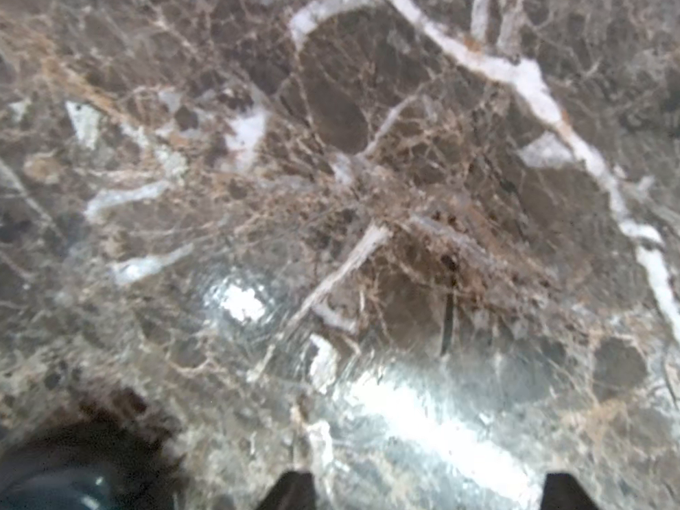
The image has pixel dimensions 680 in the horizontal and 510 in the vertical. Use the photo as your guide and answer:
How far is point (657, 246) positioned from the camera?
0.106 meters

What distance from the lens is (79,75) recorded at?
0.123 meters

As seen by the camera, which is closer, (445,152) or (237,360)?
(445,152)

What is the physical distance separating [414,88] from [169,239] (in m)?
0.073

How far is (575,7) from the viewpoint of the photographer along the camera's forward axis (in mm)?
98

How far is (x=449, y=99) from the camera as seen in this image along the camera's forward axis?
4.26 inches

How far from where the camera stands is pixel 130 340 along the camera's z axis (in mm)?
139

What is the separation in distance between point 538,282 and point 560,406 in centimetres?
3.5

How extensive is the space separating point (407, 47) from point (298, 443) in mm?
105

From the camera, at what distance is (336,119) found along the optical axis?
11.4cm

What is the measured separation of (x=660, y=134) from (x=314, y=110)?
86 millimetres

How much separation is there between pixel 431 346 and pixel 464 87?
6.4 centimetres

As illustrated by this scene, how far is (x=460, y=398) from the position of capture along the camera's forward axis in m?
0.126

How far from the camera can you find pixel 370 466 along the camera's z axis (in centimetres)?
13.6

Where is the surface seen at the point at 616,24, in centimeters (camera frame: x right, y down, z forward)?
(6.5, -5.1, 9.7)

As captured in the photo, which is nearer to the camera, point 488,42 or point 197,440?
point 488,42

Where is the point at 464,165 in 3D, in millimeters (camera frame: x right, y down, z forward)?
(31, -21, 111)

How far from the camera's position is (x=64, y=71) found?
0.406ft

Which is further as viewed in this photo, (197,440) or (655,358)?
(197,440)

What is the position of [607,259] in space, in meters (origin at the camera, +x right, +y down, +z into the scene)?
(0.070, 0.001, 0.110)

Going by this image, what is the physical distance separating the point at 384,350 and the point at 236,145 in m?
0.062
